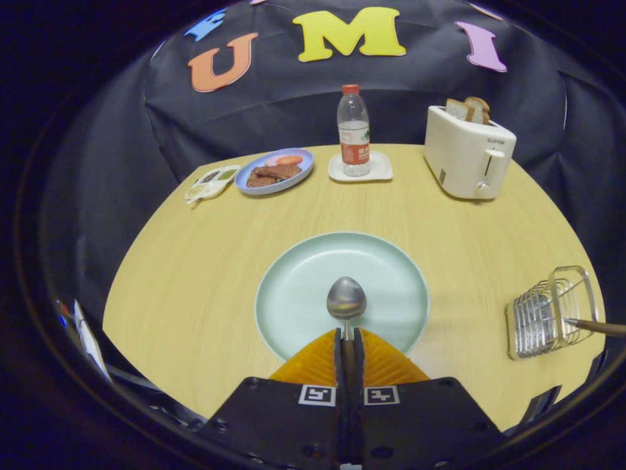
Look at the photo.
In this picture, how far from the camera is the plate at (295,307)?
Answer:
approximately 24.9 cm
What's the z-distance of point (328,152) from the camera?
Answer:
approximately 55.7 cm
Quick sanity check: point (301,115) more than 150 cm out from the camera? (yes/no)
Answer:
no
